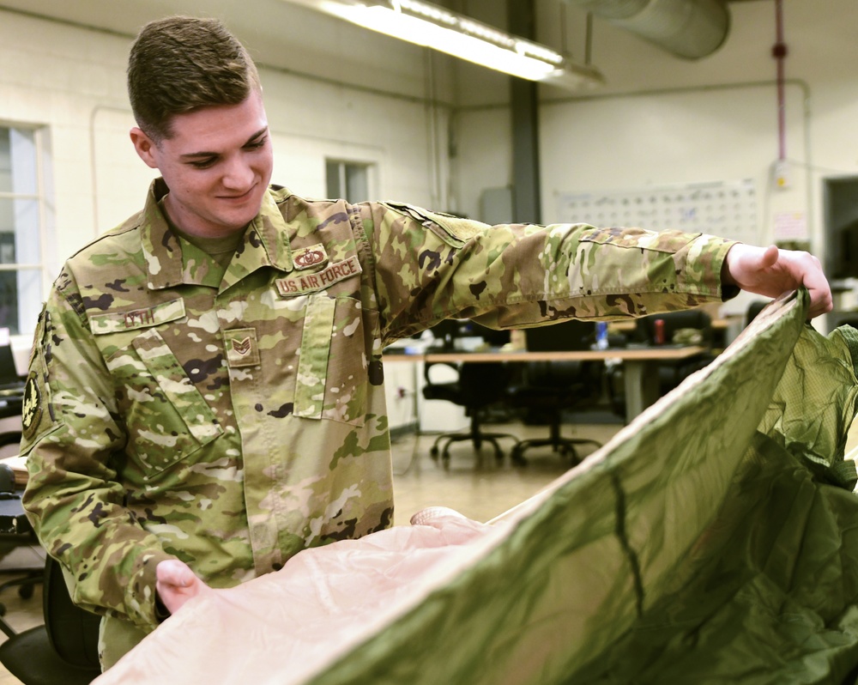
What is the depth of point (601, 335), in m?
6.21
